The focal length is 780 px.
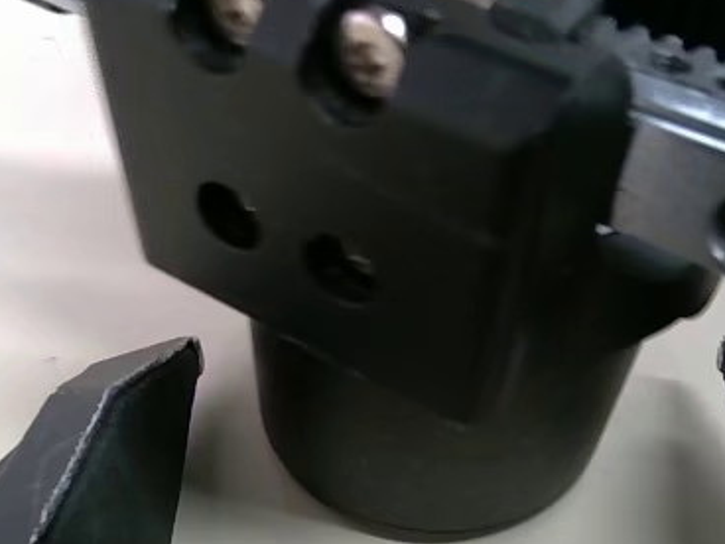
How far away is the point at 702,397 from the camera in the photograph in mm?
105

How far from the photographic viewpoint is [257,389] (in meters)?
0.105

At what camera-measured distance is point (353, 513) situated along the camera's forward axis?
3.57 inches

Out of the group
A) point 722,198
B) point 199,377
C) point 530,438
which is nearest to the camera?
point 722,198

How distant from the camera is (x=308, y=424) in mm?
83

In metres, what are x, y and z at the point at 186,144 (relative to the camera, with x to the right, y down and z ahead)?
(-0.013, -0.009, 0.057)

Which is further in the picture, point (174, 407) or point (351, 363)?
point (174, 407)

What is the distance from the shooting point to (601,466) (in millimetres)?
97

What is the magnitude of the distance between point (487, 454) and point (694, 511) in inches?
1.33

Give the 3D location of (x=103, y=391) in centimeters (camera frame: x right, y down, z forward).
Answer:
(-2.5, 1.2, 7.7)

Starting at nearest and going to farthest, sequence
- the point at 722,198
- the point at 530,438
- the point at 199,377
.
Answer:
1. the point at 722,198
2. the point at 530,438
3. the point at 199,377

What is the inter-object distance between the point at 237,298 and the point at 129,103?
17 millimetres

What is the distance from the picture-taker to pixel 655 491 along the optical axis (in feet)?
0.310

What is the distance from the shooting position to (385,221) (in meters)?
0.054

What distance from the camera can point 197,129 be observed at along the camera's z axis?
0.056 m

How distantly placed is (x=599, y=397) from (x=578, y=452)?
0.011 meters

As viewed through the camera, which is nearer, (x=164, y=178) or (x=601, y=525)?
(x=164, y=178)

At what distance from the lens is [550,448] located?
0.264 feet

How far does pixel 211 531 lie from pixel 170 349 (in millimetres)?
22

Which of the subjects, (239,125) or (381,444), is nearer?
(239,125)

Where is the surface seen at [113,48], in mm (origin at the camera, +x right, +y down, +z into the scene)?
(-17, -16, 56)

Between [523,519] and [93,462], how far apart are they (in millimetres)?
50
